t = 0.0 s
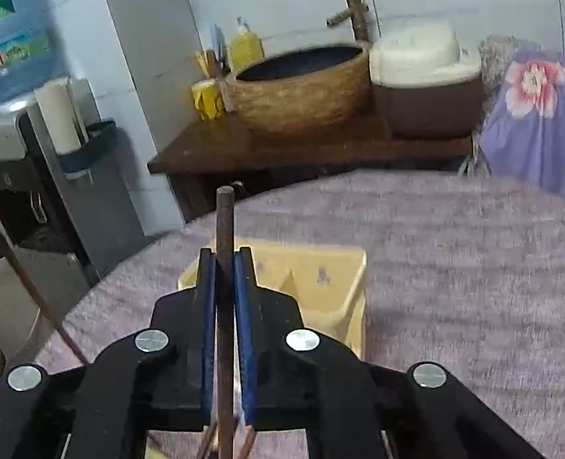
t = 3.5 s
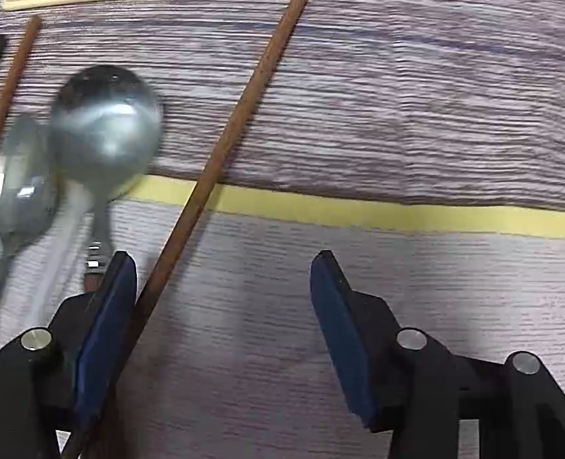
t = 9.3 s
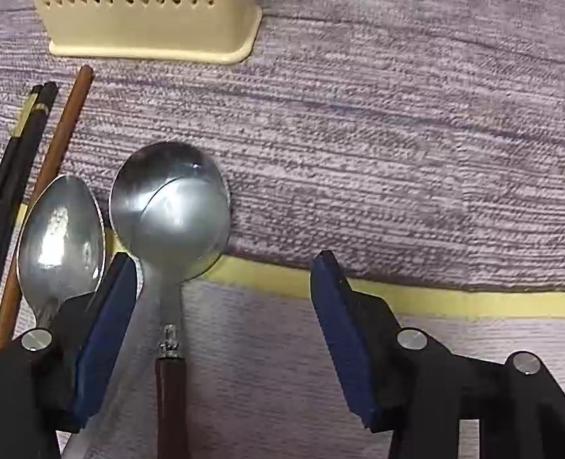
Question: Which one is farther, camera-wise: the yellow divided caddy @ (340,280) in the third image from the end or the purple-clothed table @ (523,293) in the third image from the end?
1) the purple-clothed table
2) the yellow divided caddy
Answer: 1

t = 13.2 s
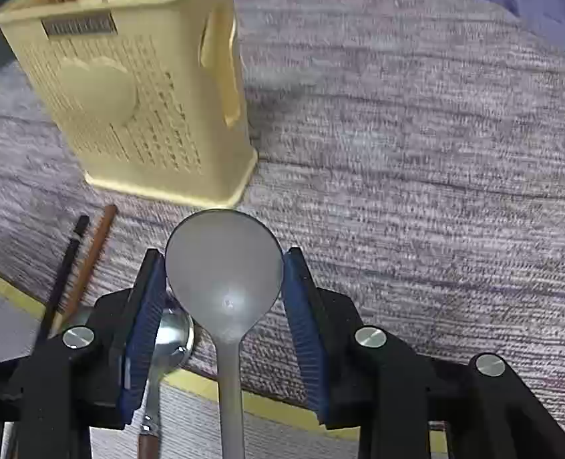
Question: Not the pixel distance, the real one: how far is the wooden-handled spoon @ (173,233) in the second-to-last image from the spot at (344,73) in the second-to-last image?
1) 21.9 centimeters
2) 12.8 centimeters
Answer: 2

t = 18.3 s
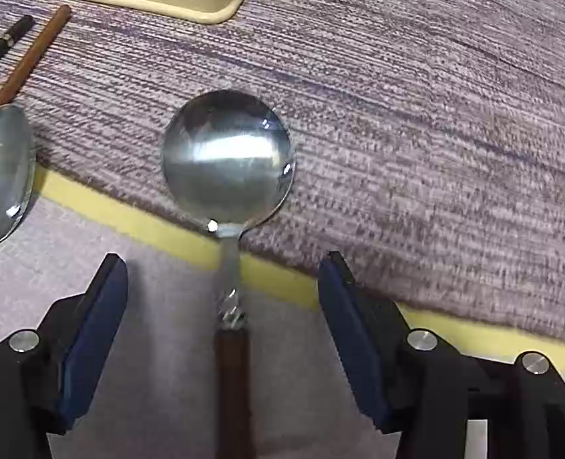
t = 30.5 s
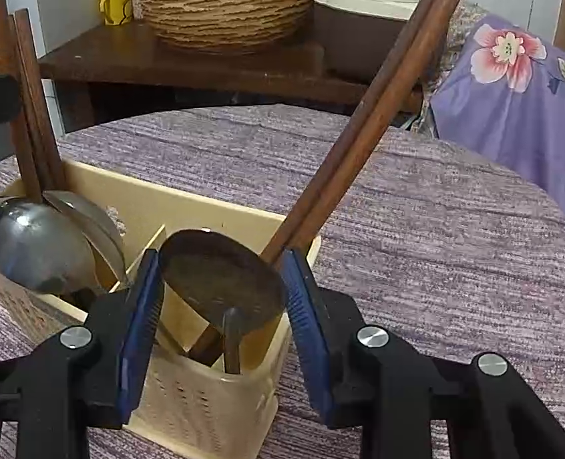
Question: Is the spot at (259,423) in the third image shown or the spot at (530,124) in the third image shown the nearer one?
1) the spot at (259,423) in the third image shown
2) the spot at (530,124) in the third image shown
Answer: 1

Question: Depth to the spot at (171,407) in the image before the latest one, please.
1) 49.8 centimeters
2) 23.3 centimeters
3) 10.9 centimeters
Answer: 3

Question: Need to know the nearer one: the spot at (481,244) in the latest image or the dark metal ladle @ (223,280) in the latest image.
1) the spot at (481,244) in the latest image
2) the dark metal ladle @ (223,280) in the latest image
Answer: 2

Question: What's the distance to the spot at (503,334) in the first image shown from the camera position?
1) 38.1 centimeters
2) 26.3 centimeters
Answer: 1

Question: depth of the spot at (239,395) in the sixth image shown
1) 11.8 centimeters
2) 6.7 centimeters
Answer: 1

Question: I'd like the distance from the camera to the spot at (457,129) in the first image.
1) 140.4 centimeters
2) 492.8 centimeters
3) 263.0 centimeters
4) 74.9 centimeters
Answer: 4

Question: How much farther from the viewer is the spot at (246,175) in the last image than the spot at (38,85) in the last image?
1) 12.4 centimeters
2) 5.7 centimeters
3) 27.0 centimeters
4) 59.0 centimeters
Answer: 3

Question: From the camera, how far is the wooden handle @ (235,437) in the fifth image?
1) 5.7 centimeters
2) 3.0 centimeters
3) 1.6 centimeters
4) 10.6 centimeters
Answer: 4

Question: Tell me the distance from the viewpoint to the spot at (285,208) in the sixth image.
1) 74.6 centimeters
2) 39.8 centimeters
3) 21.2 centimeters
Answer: 2

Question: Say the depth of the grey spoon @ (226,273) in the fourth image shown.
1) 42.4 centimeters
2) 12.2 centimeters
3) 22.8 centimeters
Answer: 2

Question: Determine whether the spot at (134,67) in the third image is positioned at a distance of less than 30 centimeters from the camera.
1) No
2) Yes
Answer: 2

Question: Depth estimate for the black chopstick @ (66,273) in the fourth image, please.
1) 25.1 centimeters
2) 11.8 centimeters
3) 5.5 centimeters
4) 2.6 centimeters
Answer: 1

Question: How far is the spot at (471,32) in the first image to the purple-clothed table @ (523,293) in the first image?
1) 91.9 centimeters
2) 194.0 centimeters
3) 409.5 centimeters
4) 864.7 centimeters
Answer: 1

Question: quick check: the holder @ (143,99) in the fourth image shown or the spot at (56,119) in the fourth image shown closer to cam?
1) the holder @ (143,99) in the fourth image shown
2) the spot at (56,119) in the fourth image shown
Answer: 1

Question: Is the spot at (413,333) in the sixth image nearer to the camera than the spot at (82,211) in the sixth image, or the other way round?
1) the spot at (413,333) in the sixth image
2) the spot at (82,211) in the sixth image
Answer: 2

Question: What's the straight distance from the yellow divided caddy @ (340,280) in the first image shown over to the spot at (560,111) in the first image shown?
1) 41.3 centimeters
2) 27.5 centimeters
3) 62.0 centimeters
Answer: 3

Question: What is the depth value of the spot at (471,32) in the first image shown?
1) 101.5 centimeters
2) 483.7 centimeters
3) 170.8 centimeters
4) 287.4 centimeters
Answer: 1

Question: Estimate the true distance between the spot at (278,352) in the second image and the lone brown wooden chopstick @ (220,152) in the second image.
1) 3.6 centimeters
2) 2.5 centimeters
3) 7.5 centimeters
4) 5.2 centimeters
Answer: 3

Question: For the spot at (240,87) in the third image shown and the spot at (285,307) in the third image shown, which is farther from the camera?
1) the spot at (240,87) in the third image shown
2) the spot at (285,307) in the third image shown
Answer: 1

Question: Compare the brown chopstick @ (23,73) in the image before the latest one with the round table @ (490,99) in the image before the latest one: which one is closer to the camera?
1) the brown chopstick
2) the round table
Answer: 1

